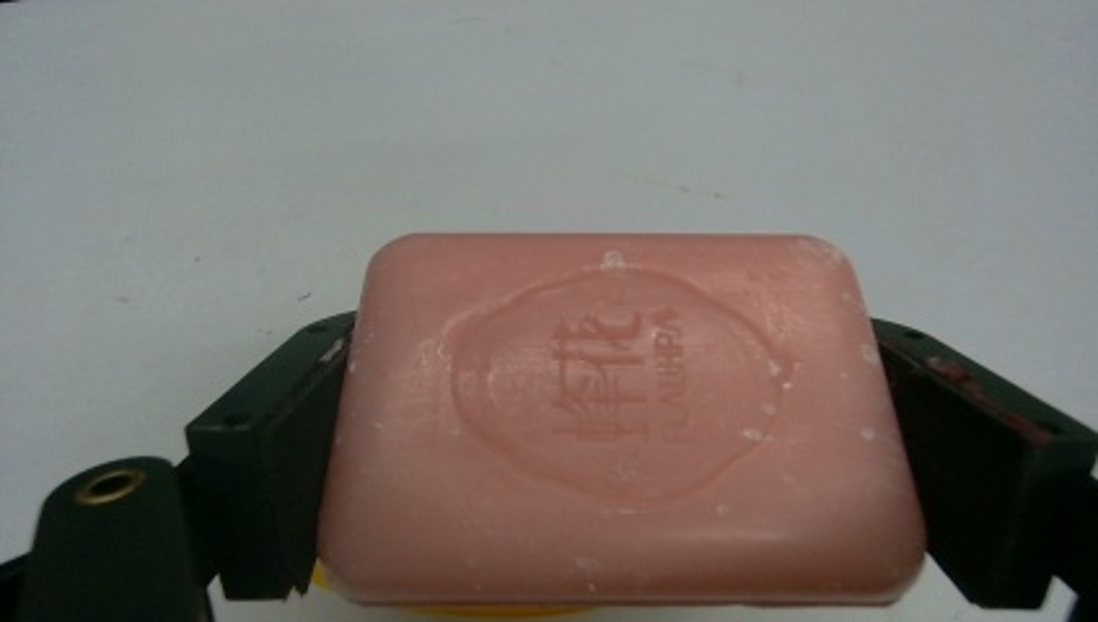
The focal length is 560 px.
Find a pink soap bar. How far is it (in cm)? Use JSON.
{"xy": [620, 441], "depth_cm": 7.1}
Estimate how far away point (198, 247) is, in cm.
20.3
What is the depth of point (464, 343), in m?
0.077
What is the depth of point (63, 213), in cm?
20.8
